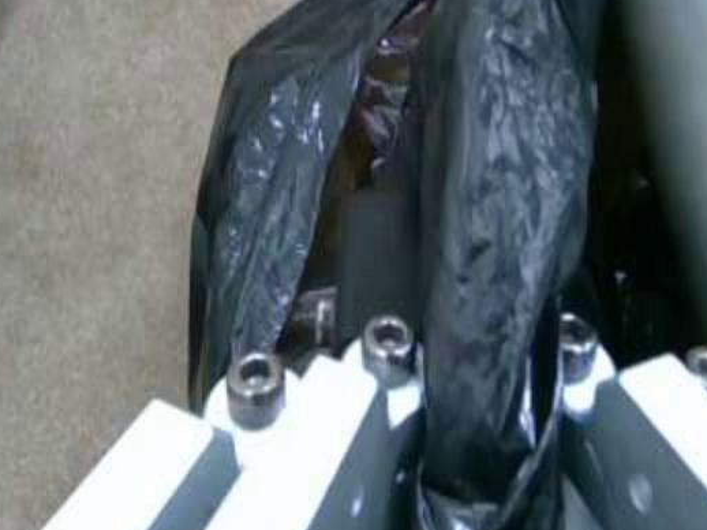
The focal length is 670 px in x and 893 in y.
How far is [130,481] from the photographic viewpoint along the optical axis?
7.4 centimetres

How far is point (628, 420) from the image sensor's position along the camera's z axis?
8.3cm

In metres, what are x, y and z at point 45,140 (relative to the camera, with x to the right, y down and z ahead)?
(-0.254, -0.078, 0.551)

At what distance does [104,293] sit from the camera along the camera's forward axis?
0.532 m

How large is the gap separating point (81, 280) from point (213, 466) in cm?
48.7

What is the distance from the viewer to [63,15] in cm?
58.7

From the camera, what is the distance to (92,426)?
50.1 cm

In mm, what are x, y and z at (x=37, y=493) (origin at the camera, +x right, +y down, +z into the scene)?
(-218, 117, 478)

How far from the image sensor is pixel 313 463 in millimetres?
76

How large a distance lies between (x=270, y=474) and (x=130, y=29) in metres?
0.592

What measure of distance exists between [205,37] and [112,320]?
0.728 ft

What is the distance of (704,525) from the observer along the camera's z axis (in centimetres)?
6.9

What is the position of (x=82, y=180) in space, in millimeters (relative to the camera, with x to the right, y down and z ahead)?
(-223, -52, 552)

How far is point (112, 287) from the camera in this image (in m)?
0.534

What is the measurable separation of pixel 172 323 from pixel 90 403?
7.4cm

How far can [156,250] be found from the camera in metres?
0.554
